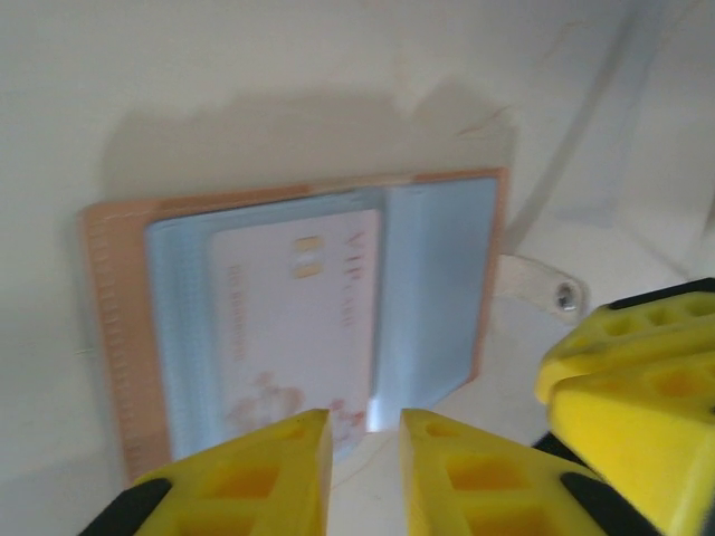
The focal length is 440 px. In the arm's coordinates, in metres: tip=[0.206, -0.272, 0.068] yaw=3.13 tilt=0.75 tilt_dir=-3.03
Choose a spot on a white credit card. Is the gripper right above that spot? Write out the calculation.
White credit card: at (294, 284)
Where the gripper would land: (266, 357)
Gap right in the image ≈ 0.011 m
Gap up in the image ≈ 0.019 m
Image right, in the arm's axes = (cos(yaw), sin(yaw)) = (cos(3.13), sin(3.13)) = (-1.000, 0.012)
Image up, in the arm's axes = (-sin(yaw), cos(yaw)) = (-0.012, -1.000)
Move = gap right × image right + gap up × image up = 0.011 × (-1.000, 0.012) + 0.019 × (-0.012, -1.000) = (-0.011, -0.019) m
Goal = tip + move = (0.206, -0.272) + (-0.011, -0.019) = (0.195, -0.291) m
Length of the move = √((-0.011)² + (-0.019)²) = 0.022 m
Lined up (within 0.02 m)? 0.022 ≥ 0.02, so no
